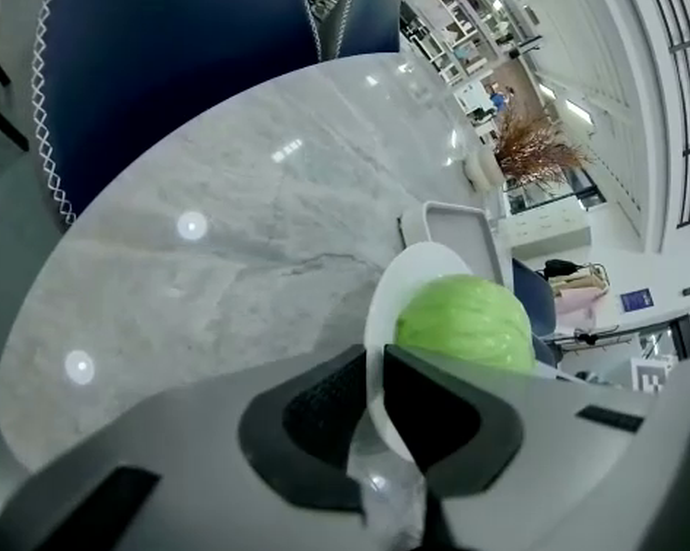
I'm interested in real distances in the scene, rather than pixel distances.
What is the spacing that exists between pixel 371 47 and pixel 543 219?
4295 millimetres

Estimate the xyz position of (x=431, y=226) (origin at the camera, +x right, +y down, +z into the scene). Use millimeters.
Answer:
(105, -59, 252)

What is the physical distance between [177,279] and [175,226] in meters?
0.03

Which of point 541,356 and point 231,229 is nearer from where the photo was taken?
point 231,229

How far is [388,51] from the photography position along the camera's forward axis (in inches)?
18.78

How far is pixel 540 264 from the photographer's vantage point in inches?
118.89

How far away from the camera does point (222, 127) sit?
128 mm

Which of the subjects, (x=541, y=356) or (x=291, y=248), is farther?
(x=541, y=356)

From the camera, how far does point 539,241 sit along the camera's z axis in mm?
2874

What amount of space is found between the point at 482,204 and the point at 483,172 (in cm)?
10.0

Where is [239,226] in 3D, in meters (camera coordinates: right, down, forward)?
(-0.067, -0.029, 0.133)

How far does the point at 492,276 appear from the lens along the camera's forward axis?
37.1 cm

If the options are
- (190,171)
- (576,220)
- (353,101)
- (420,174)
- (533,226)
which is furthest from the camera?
(533,226)

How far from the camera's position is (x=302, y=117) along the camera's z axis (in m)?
0.17

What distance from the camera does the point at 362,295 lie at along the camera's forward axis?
18.6 centimetres

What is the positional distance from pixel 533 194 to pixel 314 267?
588.9cm

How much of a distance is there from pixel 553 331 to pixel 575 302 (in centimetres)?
272.5

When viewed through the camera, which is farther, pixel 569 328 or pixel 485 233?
pixel 569 328

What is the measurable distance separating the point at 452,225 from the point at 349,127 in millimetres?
201

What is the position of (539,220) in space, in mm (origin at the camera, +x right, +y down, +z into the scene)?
(3463, -887, 2999)

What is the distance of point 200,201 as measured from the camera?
11.9 cm

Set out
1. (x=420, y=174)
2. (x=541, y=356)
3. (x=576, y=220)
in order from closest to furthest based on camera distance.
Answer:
(x=420, y=174)
(x=541, y=356)
(x=576, y=220)

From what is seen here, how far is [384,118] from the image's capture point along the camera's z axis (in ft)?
0.85
